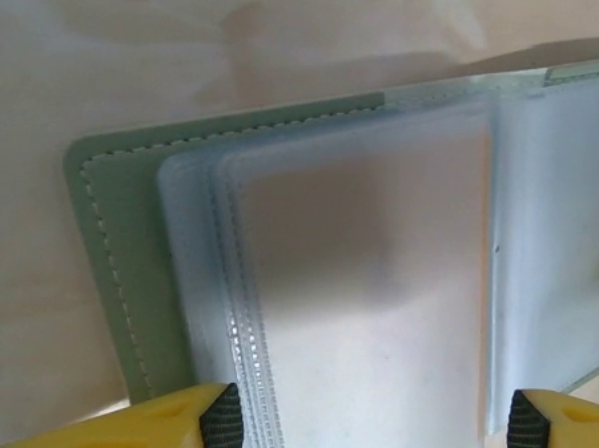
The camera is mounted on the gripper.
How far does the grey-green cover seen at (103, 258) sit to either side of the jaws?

left: 0.046 meters

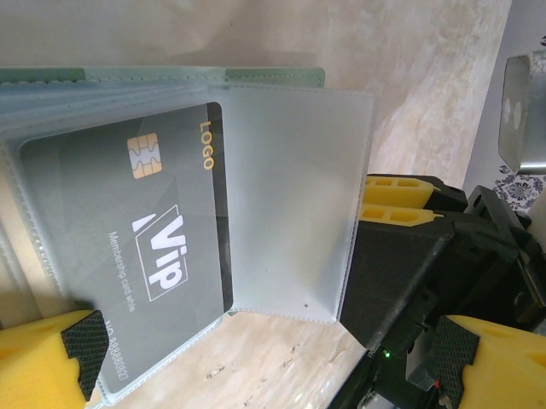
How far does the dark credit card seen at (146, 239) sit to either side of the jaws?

left: 0.037 meters

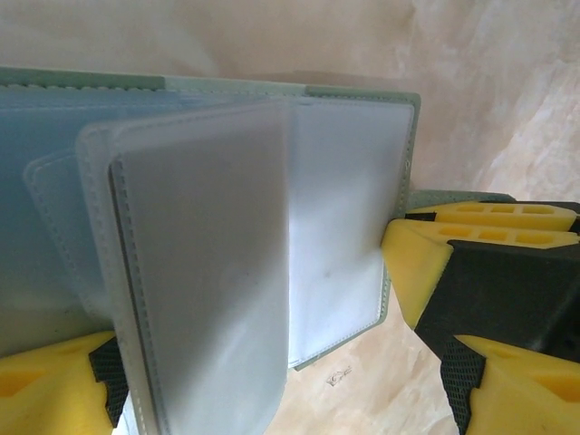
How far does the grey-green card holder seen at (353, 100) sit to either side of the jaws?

right: 0.022 meters

